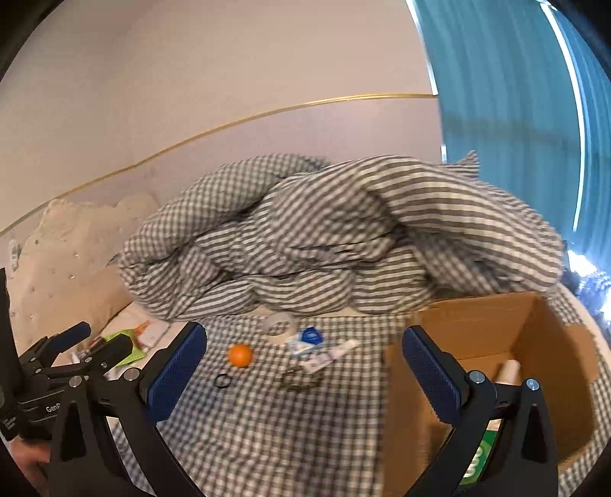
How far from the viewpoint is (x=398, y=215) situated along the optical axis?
0.401 m

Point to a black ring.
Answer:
(222, 380)

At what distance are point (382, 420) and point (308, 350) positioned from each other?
21.4 centimetres

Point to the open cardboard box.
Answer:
[508,325]

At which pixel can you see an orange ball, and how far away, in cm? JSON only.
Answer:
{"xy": [240, 354], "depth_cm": 45.9}

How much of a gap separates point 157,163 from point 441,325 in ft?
6.041

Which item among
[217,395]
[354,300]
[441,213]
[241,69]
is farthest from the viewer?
[241,69]

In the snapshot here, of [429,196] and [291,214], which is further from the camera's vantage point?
[291,214]

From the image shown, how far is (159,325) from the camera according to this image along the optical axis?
605 millimetres

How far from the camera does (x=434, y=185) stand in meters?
0.329

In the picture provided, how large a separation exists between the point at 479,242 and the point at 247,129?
130.9 centimetres

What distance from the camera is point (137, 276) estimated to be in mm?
499

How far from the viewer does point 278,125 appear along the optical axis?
3.855 feet

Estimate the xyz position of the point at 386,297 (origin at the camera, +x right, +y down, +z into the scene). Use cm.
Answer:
(18.2, 9.2, 50.3)

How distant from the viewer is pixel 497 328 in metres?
0.293

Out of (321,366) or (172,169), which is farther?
(172,169)

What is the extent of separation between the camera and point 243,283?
1.965 feet

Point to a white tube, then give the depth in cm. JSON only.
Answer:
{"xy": [329, 356], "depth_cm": 43.7}

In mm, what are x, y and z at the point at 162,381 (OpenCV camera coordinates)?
(-52, 45, 65)

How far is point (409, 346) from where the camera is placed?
0.101 m
